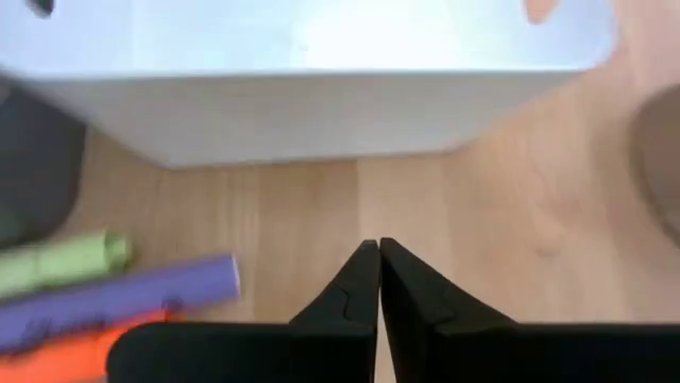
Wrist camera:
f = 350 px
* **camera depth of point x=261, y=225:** 15.9 cm
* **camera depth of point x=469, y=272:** 16.9 cm
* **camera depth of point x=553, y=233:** 18.2 cm
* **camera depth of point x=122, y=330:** 13.1 cm
